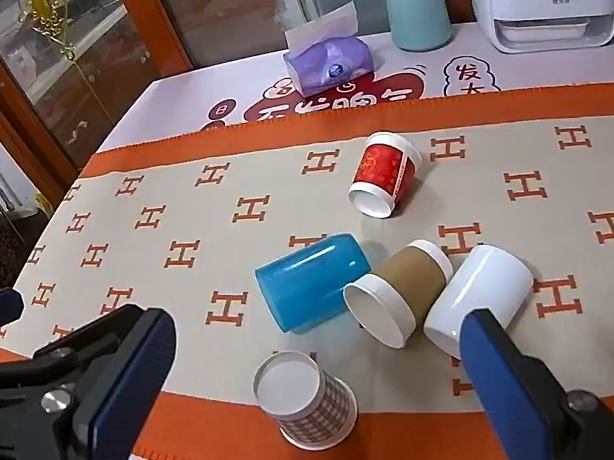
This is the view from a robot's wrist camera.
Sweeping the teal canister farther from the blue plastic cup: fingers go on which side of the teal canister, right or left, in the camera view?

left

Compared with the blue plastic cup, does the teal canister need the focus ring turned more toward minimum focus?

no

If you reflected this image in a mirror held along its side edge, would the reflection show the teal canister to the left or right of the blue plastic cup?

left

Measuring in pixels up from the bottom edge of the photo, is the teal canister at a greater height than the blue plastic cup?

yes

